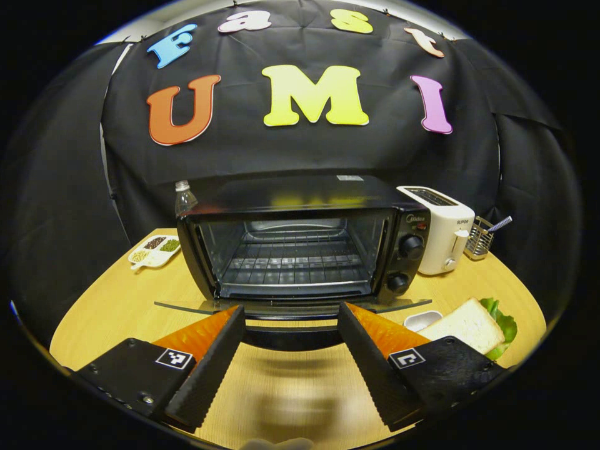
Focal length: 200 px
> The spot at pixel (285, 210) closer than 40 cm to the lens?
yes
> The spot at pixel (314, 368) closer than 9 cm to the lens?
no
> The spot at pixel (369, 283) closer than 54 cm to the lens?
yes
